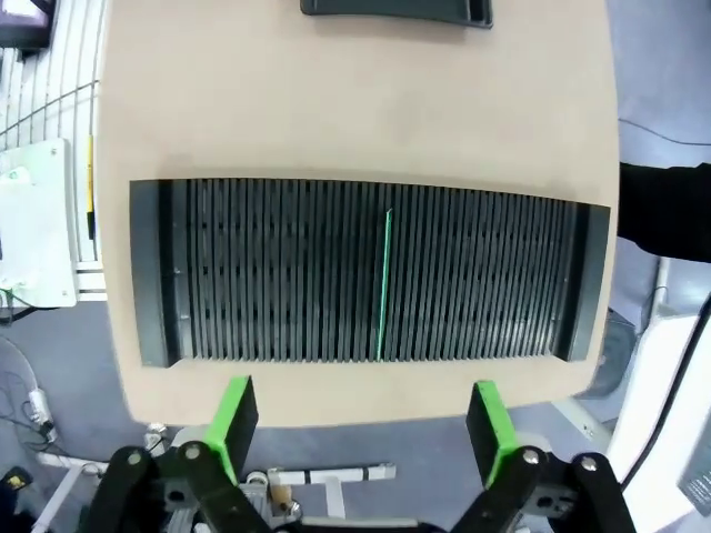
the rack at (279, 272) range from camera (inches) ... 14.4
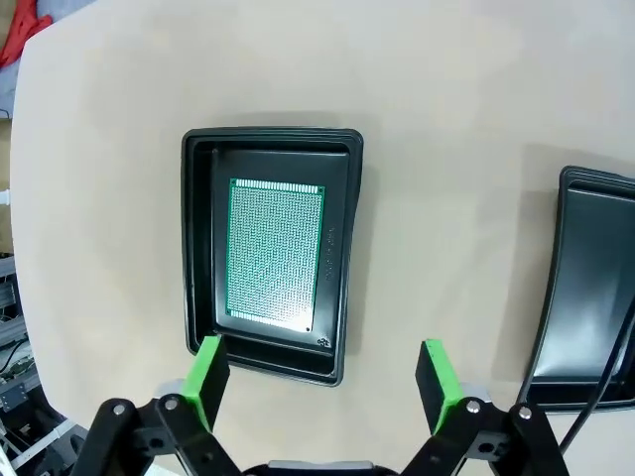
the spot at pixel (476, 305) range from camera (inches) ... 10.0
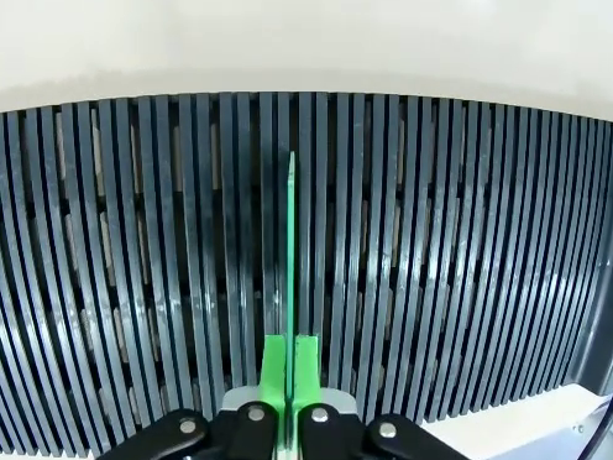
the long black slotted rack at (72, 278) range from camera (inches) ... 6.7
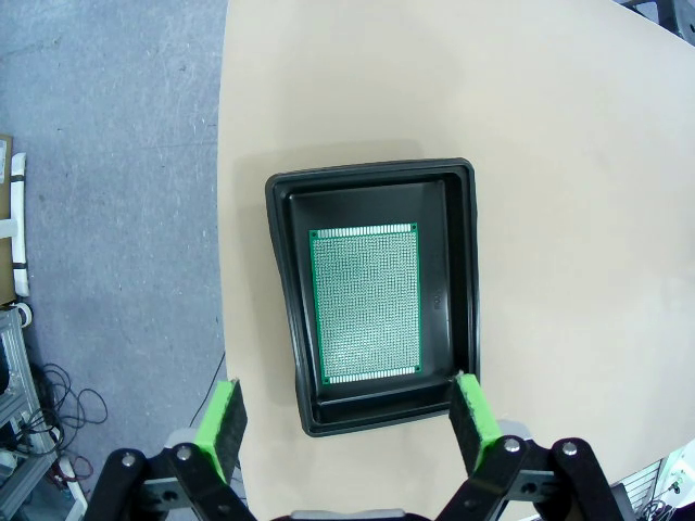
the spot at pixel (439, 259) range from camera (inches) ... 11.4
